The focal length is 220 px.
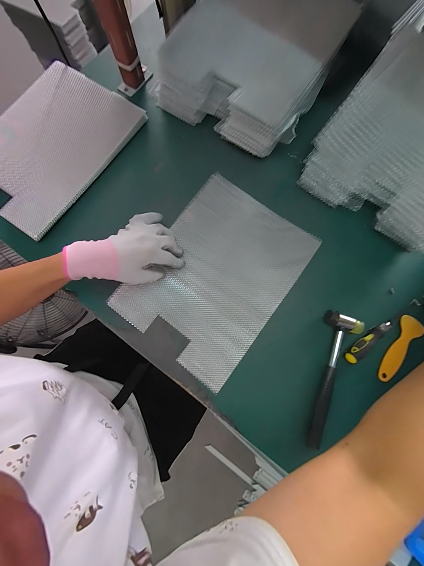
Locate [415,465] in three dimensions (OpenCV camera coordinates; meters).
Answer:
(0.175, 0.157, 0.185)

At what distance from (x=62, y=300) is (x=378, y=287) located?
1035 millimetres

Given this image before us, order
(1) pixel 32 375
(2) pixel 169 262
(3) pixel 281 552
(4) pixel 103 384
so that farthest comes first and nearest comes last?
(4) pixel 103 384, (2) pixel 169 262, (1) pixel 32 375, (3) pixel 281 552

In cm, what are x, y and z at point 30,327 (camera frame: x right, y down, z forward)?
(-71.5, 17.5, 85.1)

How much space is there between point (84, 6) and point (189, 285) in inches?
32.89

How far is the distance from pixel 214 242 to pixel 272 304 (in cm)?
15.5

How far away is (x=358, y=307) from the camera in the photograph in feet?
1.278

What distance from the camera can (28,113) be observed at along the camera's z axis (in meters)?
0.477

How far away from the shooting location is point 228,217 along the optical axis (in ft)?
1.355

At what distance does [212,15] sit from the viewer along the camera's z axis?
396 mm

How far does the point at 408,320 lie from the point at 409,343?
40mm

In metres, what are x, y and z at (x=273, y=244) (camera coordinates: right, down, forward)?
(0.115, -0.073, 0.407)

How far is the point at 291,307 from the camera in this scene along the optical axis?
1.270ft

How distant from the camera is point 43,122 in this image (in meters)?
0.496

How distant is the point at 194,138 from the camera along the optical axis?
0.446 metres

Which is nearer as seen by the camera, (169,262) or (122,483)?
(122,483)

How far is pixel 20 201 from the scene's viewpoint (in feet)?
1.340

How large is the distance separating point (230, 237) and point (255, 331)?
17.7cm

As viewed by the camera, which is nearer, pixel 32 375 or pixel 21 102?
pixel 32 375

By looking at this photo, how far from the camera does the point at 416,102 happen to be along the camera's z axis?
1.194 feet

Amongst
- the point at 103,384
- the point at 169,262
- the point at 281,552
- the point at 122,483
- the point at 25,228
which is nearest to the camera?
the point at 281,552

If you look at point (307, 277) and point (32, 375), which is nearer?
point (32, 375)

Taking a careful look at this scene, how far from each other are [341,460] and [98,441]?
26.7 centimetres
